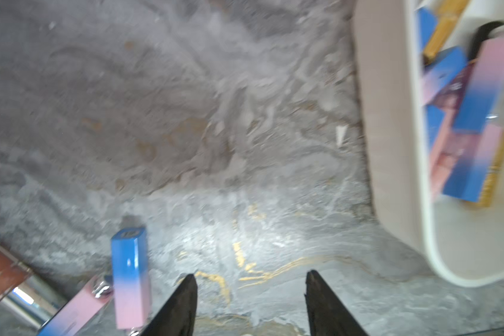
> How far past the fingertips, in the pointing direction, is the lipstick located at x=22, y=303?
0.022 metres
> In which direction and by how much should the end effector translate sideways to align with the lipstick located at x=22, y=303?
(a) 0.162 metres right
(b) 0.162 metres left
(b) 0.162 metres left
